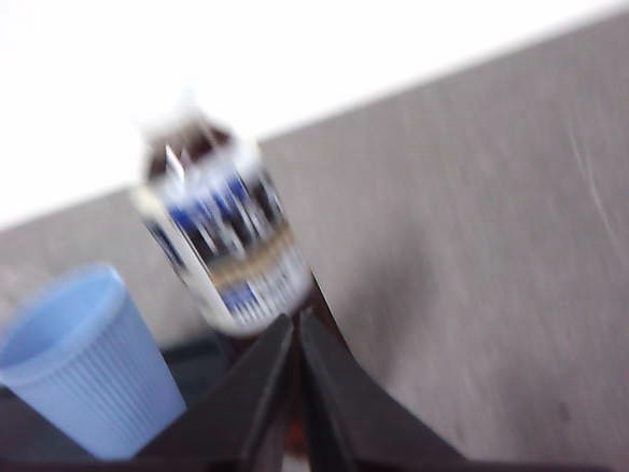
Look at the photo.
Q: What's the distance from the claw tips to the dark bottle at (222, 239)?
A: About 9.0 centimetres.
